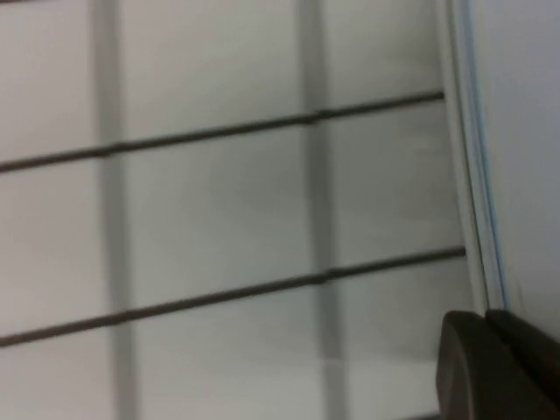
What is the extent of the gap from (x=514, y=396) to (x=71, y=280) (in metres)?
0.124

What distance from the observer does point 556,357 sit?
8.9cm

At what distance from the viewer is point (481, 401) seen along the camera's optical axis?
0.253ft

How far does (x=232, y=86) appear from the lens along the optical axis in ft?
0.537

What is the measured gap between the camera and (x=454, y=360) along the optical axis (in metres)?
0.104

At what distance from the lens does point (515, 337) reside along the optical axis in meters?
0.096

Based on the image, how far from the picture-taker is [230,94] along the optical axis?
0.164 meters

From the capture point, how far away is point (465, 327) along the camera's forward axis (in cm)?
10.2

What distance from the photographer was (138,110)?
0.161 metres

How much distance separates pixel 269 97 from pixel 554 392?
113mm

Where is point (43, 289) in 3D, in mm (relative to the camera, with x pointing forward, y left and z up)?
(156, 68, -21)

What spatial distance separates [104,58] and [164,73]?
1.8 cm

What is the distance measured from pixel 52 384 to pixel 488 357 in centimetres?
12.3

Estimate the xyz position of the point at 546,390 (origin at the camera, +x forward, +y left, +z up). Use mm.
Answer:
(84, -43, -27)

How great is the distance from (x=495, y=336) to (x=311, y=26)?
4.37 inches

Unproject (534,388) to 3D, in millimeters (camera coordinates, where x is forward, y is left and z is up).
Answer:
(80, -39, -26)

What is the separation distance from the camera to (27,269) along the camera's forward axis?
0.156 metres
